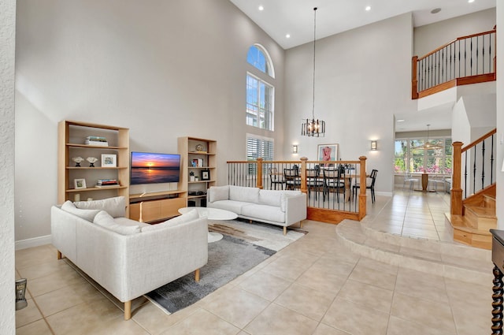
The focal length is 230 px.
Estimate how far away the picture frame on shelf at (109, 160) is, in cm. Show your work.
Edges: (100, 160), (116, 160)
Physical span ≈ 30.2 cm
Span in pixels = 116 − 100 = 16 px
Depth = focal length × physical span / span in pixels = 230 × 30.2 / 16 = 434.1 cm
